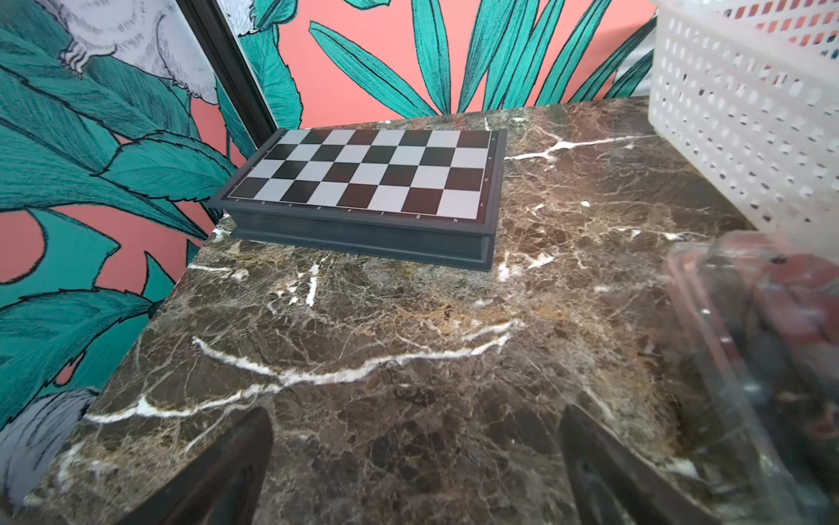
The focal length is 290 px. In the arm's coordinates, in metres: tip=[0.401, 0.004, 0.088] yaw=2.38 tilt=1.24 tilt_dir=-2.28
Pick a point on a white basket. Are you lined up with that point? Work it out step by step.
White basket: at (744, 92)
Where the gripper would land, going straight down: (434, 470)
Gap right in the image ≈ 0.217 m
Gap up in the image ≈ 0.170 m
Image right, in the arm's axes = (cos(yaw), sin(yaw)) = (cos(2.38), sin(2.38)) = (-0.724, 0.690)
Image up, in the arm's axes = (-sin(yaw), cos(yaw)) = (-0.690, -0.724)
Move = gap right * image right + gap up * image up = 0.217 * (-0.724, 0.690) + 0.170 * (-0.690, -0.724) = (-0.274, 0.027) m
Target = tip + move = (0.401, 0.004) + (-0.274, 0.027) = (0.127, 0.031) m
Length of the move = sqrt((-0.274)^2 + 0.027^2) = 0.275 m
Lined up (within 0.02 m)? 0.275 >= 0.02, so no
